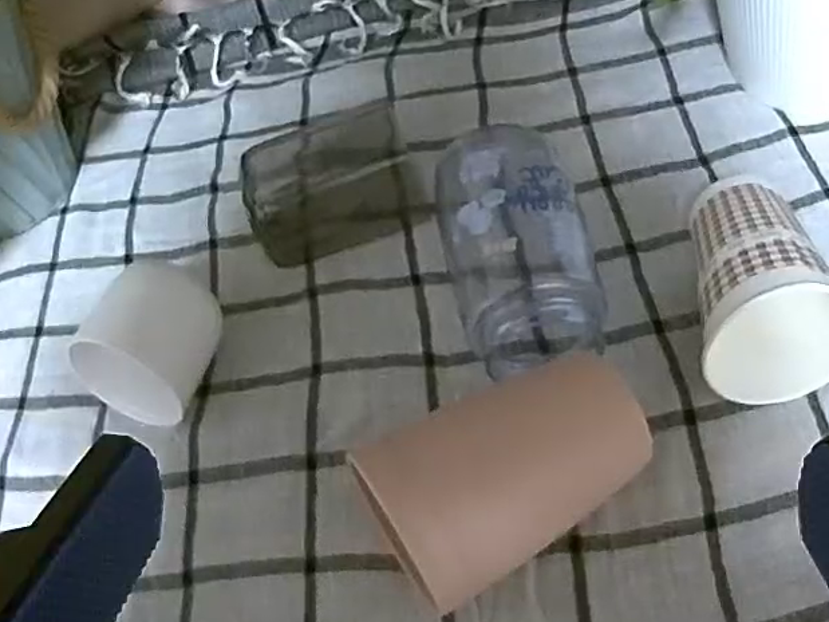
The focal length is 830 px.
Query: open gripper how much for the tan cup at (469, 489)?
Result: 65 mm
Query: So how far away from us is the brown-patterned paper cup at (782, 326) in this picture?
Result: 328 mm
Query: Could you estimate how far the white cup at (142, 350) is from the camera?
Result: 361 mm
